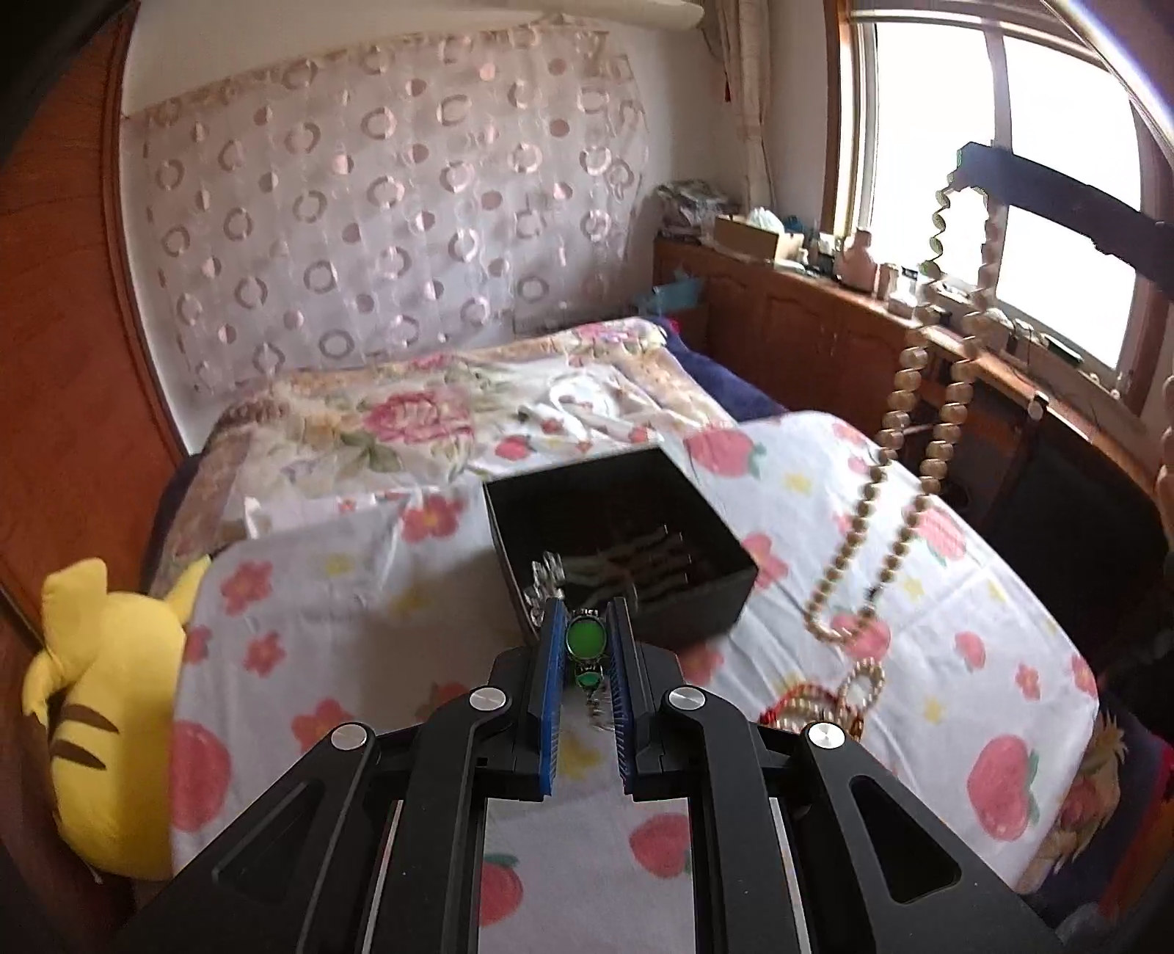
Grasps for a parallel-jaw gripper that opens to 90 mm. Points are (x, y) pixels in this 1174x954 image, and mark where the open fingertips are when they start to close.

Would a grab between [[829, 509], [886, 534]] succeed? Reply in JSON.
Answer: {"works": true}

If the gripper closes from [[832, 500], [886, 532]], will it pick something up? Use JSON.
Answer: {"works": true}

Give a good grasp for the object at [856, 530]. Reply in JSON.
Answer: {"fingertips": [[828, 512], [880, 539]]}

